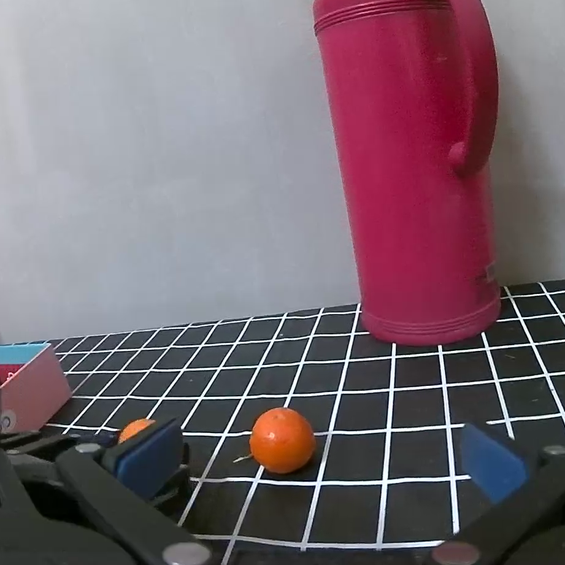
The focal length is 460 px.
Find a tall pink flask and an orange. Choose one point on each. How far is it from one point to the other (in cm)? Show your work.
Tall pink flask: pixel (402, 27), depth ≈ 27.9 cm
Orange: pixel (283, 443), depth ≈ 25.5 cm
Difference in the image plane ≈ 29.2 cm
Depth difference = 27.9 - 25.5 = 2.4 cm
Total distance = √(difference in the image plane² + depth difference²) = √(29.2² + 2.4²) = 29.3 cm
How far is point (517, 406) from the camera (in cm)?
28.1
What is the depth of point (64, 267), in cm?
55.8
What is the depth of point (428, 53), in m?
0.285
